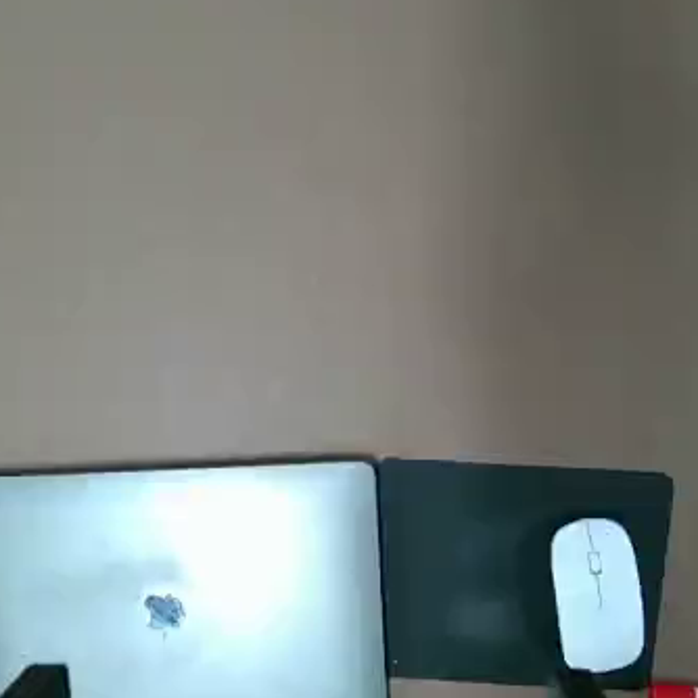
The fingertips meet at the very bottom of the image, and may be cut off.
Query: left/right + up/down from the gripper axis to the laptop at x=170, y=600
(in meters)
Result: left: 0.132 m / down: 0.135 m
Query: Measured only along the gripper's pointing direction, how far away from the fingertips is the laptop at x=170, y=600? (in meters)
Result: 0.402 m
